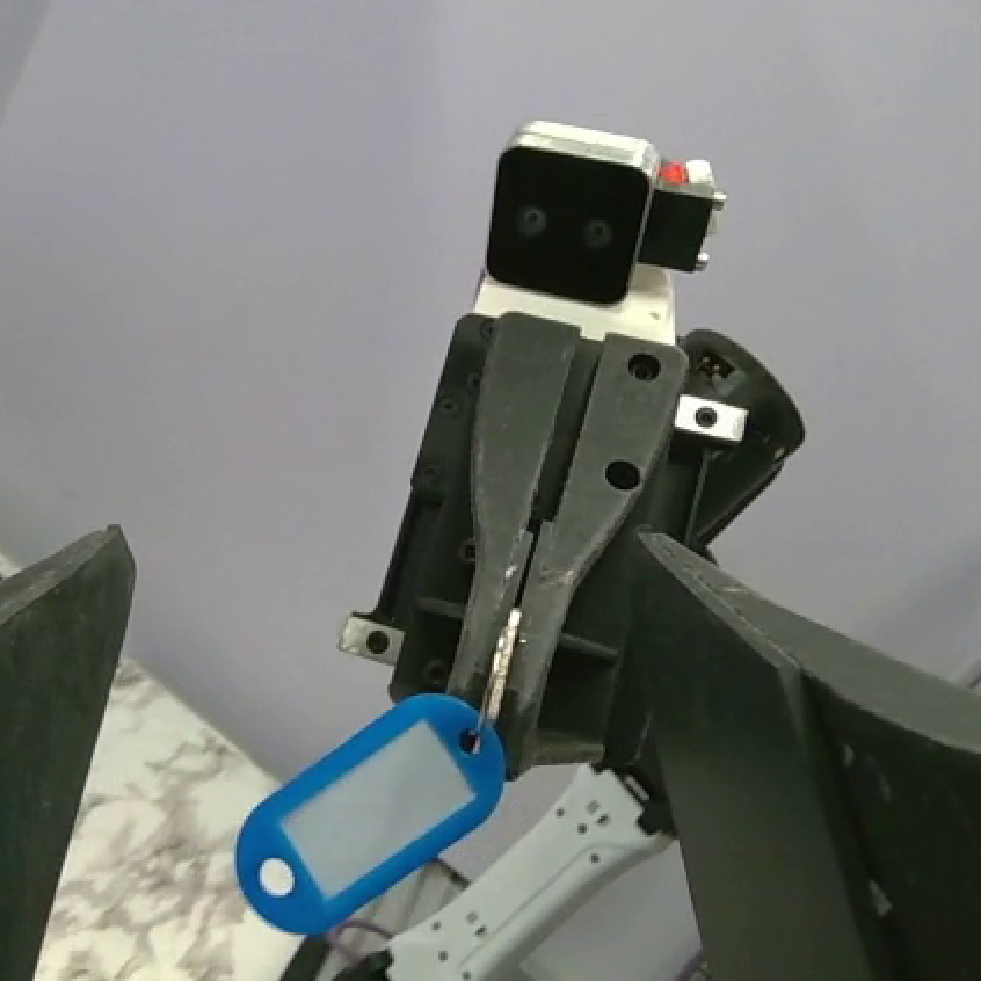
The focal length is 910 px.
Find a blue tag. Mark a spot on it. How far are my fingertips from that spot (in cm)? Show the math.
Where the fingertips would meet: pixel (377, 557), depth ~ 14.9 cm
Blue tag: pixel (402, 789), depth ~ 13.6 cm
Ahead = object depth - fingertip depth = 13.6 - 14.9 = -1.3 cm
Right of the fingertips ~ 0.4 cm
Down from the fingertips ~ 3.3 cm
Straight-line distance = sqrt(ahead**2 + right**2 + down**2) = sqrt((-1.3)**2 + 0.4**2 + 3.3**2) = 3.6 cm
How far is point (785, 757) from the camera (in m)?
0.089
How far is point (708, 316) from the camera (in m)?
0.754
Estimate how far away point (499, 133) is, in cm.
78.0
